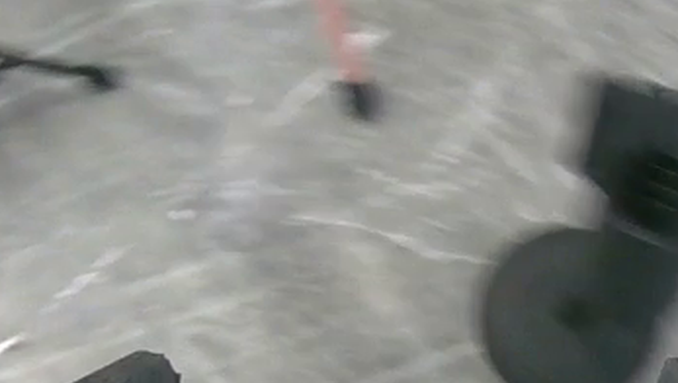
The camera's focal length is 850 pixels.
Question: Based on this photo, what's the distance between the spot at [278, 30] and the spot at [28, 55]? (in mm)
Answer: 167 millimeters

Question: Which is at less depth: the spot at [632, 258] or the spot at [491, 122]?
Answer: the spot at [632, 258]

Question: Can you tell how far the spot at [628, 331] is from the camera? (in mm)
Answer: 470 millimeters

Question: Let me know whether the spot at [278, 30] is farther from the camera than 400 millimeters.
Answer: yes

Question: Along the viewing direction, how far away is the spot at [321, 163]? (in mm)
Answer: 548 millimeters

Question: How far away from the viewer does the spot at [358, 196] sit? (in mm)
Answer: 538 millimeters

Question: How far does the camera sit from the spot at [28, 55]? (in mm)
Answer: 599 millimeters

Question: distance from the spot at [628, 331] to the spot at [632, 258]? (in mm)
Answer: 234 millimeters

